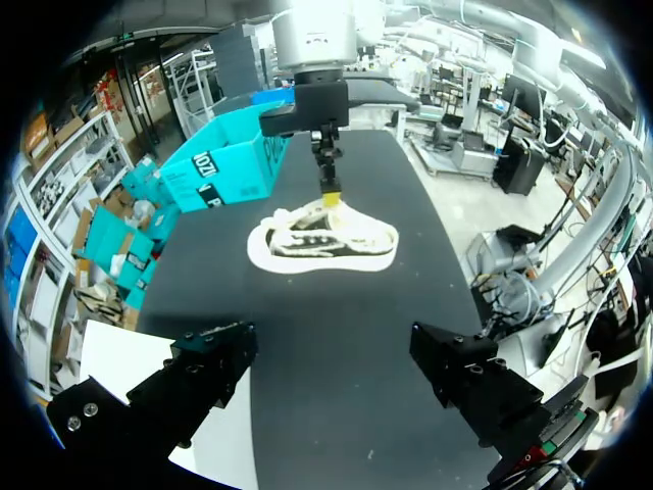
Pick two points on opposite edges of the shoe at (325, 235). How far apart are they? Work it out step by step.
Actual size ≈ 26.2 cm
Edge pixels: (248, 237), (397, 234)
Apparent size = √((397 − 248)² + (237 − 234)²) = 149 px
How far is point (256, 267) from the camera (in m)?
0.384
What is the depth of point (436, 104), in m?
2.438
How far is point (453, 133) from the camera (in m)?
1.790
